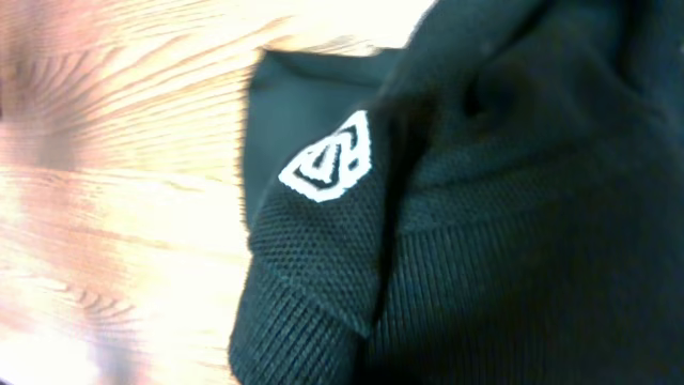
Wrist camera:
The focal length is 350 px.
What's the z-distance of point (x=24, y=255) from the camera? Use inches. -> about 20.0 inches
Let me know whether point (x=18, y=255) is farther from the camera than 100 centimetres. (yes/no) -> no
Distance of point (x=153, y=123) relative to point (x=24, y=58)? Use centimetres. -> about 21.0 centimetres
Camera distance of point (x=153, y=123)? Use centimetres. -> about 32.5 centimetres
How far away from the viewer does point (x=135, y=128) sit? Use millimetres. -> about 338 millimetres
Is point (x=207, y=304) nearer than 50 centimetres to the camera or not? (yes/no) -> yes
